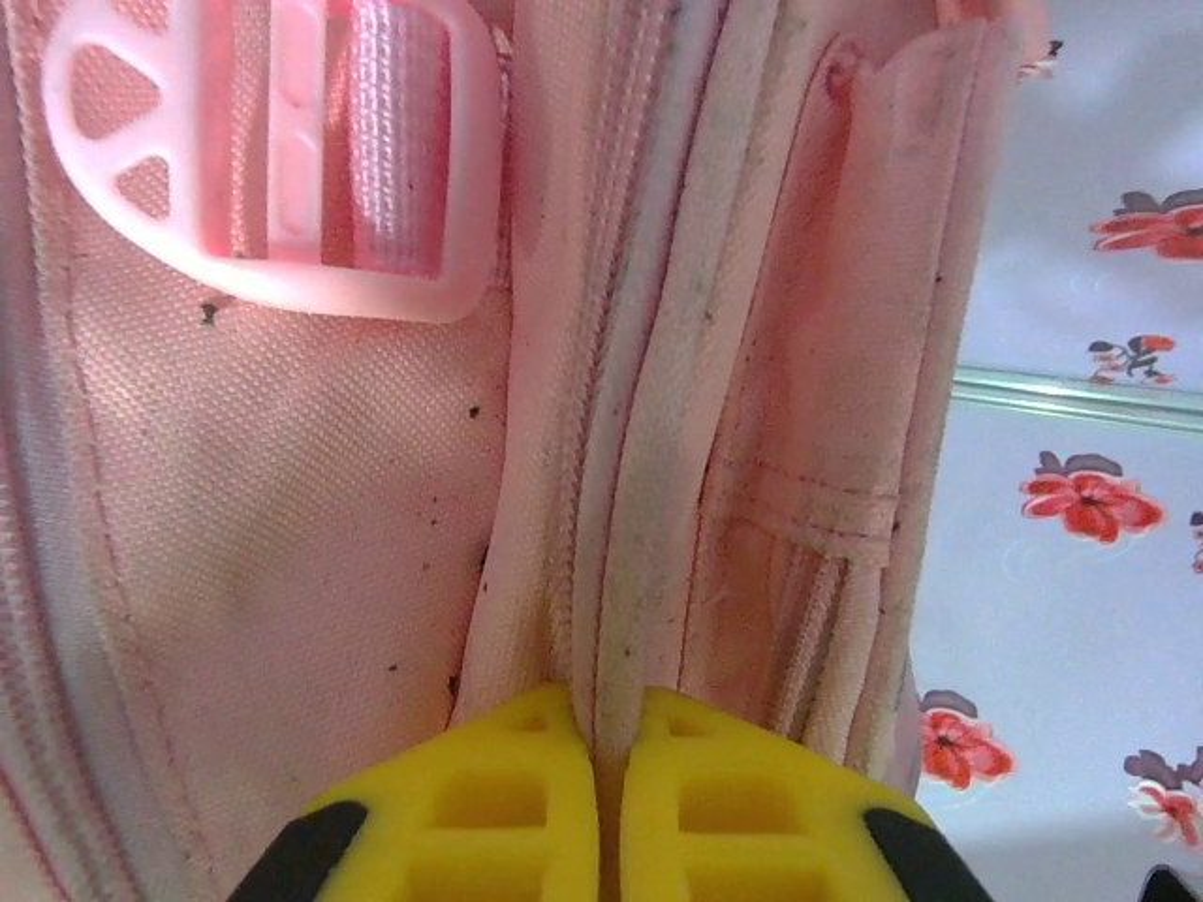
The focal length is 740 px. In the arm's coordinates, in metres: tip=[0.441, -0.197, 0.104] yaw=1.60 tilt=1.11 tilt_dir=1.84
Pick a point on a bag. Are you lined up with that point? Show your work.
Bag: at (282, 527)
Where the gripper would land if lowered straight down: (609, 681)
Error right in the image ~ -0.019 m
Error up in the image ~ 0.022 m
Image right, in the arm's axes = (cos(yaw), sin(yaw)) = (cos(1.60), sin(1.60)) = (-0.029, 1.000)
Image up, in the arm's axes = (-sin(yaw), cos(yaw)) = (-1.000, -0.029)
Move = error right * image right + error up * image up = -0.019 * (-0.029, 1.000) + 0.022 * (-1.000, -0.029) = (-0.021, -0.020) m
Goal = tip + move = (0.441, -0.197) + (-0.021, -0.020) = (0.420, -0.217) m
Distance to move = sqrt((-0.021)**2 + (-0.020)**2) = 0.029 m
Lined up (within 0.02 m)? 0.029 >= 0.02, so no
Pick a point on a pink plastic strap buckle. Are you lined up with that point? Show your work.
Pink plastic strap buckle: at (282, 149)
Where the gripper would land if lowered straight down: (609, 681)
Error right in the image ~ -0.020 m
Error up in the image ~ 0.064 m
Image right, in the arm's axes = (cos(yaw), sin(yaw)) = (cos(1.60), sin(1.60)) = (-0.029, 1.000)
Image up, in the arm's axes = (-sin(yaw), cos(yaw)) = (-1.000, -0.029)
Move = error right * image right + error up * image up = -0.020 * (-0.029, 1.000) + 0.064 * (-1.000, -0.029) = (-0.063, -0.022) m
Goal = tip + move = (0.441, -0.197) + (-0.063, -0.022) = (0.378, -0.219) m
Distance to move = sqrt((-0.063)**2 + (-0.022)**2) = 0.067 m
Lined up (within 0.02 m)? 0.067 >= 0.02, so no
